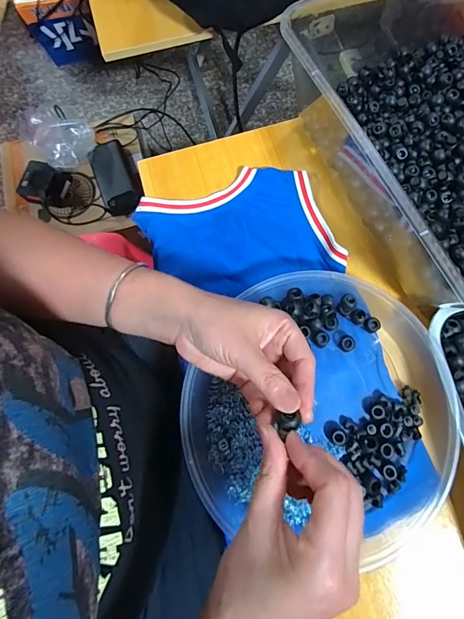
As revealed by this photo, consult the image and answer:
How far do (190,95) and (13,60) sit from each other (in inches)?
25.46

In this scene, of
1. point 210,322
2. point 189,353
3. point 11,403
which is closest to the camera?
point 11,403

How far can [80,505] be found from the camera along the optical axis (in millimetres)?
245

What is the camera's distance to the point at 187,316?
0.289 m

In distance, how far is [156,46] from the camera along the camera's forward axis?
1.350ft

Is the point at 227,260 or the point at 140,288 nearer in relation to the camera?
the point at 140,288

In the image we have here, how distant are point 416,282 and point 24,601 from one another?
33.6 centimetres

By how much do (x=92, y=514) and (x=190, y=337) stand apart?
0.374ft

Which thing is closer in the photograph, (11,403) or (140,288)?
(11,403)

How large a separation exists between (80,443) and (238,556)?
113mm

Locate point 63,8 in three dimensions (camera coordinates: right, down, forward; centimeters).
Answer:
(-44.7, -80.2, 90.4)

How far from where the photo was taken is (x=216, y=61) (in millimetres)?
1039

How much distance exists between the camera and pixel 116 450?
1.109 feet

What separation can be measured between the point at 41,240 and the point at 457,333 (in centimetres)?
37.8

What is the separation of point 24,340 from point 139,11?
423 mm

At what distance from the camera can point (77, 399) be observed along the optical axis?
0.279 meters

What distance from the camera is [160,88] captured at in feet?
3.376

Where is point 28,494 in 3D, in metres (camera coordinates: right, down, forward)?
(-0.099, 0.087, 0.226)

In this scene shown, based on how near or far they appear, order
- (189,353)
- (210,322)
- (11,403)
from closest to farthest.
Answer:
(11,403)
(210,322)
(189,353)

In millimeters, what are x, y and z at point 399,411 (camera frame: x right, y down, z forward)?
(158, 88, 360)

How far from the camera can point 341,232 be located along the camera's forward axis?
0.412 m

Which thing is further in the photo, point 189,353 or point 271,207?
point 271,207

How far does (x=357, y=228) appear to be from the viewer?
40.1 cm
